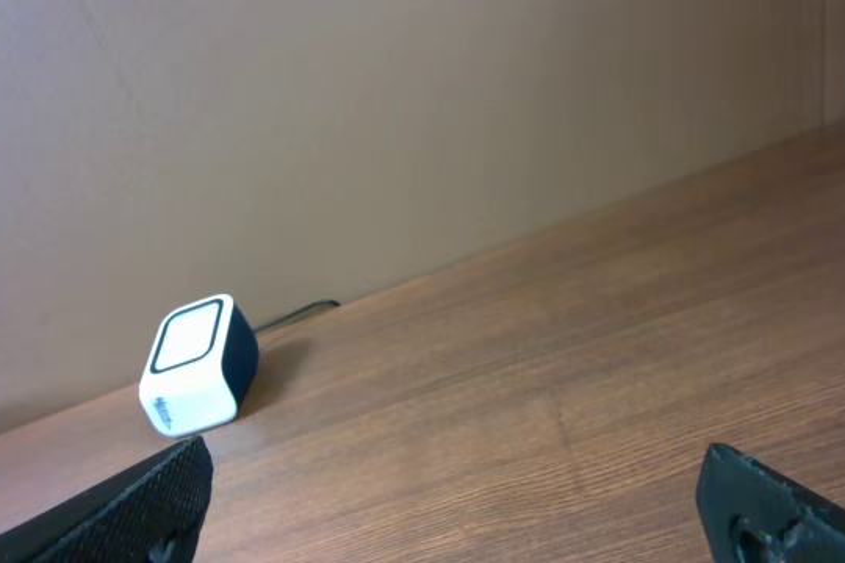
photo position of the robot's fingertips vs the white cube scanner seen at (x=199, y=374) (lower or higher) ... lower
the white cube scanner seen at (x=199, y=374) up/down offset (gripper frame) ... 203 mm down
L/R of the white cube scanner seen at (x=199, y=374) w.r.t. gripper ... left
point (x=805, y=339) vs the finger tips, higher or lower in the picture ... higher
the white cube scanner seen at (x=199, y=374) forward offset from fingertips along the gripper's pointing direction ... 316 mm
